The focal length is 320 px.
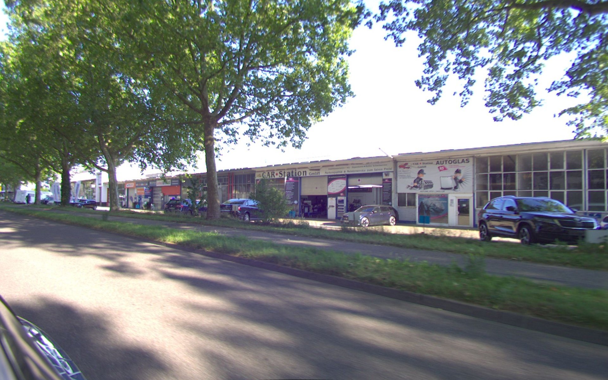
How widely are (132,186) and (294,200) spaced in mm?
55048

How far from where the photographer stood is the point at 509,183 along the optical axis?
75.0ft

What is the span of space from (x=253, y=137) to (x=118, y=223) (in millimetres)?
11368

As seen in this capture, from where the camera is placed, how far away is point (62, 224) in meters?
15.2

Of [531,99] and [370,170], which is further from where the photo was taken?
[370,170]

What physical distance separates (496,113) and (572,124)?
278 cm

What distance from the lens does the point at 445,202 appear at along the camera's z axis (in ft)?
75.1

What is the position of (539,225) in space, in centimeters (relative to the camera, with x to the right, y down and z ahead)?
(669, 100, 881)

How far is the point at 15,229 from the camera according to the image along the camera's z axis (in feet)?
40.0

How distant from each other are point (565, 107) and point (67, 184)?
146 feet

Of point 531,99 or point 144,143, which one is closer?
point 531,99

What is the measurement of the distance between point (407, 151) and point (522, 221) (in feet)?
49.3

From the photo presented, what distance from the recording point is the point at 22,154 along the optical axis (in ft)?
143

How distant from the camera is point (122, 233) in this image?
37.9ft

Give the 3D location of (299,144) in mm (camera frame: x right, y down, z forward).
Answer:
(6, -2826, 20548)

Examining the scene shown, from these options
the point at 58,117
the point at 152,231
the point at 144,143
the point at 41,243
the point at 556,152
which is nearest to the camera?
the point at 41,243

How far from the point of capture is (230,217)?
51.6 ft

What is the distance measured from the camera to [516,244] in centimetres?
755

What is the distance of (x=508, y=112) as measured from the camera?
1353cm

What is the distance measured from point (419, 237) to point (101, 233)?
35.6 feet

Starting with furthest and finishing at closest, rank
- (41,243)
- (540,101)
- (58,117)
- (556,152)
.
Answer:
(58,117) > (556,152) > (540,101) > (41,243)

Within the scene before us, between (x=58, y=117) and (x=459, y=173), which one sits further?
(x=58, y=117)

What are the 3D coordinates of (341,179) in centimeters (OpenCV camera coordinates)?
(382, -82, 2881)
